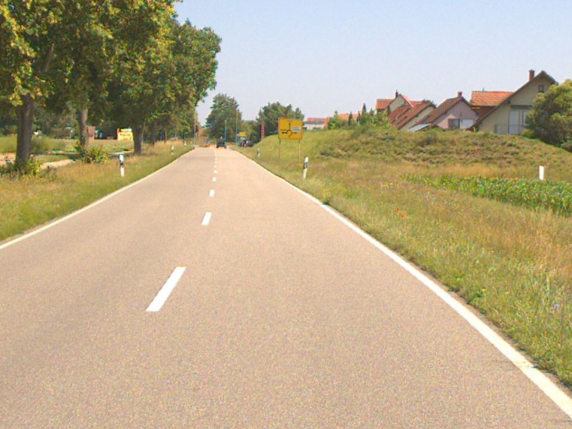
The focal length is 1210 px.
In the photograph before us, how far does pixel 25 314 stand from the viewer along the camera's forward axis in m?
11.2

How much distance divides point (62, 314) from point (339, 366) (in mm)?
3666

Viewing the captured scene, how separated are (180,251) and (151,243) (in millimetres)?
1621

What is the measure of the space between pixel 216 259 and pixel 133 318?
18.0 ft

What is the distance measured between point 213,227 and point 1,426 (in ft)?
51.5

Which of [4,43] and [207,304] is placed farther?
[4,43]

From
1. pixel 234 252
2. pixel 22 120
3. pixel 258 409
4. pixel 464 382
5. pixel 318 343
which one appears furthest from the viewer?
pixel 22 120

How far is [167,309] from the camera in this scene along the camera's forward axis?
11.4 metres

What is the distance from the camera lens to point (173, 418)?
6.89 meters

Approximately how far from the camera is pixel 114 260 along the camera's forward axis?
53.1 feet

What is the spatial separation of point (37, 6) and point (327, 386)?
28664 mm

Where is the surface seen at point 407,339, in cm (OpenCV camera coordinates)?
(96, 93, 954)

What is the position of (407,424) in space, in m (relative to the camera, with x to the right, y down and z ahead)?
(0.67, 1.09, 6.74)

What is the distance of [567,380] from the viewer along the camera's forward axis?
7858 mm

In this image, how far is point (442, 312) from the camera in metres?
11.2

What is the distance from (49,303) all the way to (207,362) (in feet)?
12.3

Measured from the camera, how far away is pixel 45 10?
34.6 m

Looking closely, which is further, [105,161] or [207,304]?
[105,161]

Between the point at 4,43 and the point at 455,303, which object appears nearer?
the point at 455,303

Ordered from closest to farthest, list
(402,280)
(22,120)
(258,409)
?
1. (258,409)
2. (402,280)
3. (22,120)

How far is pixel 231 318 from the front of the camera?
10762 mm

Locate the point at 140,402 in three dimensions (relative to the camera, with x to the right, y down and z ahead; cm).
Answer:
(-88, 107, 739)

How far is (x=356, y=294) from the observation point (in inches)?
493
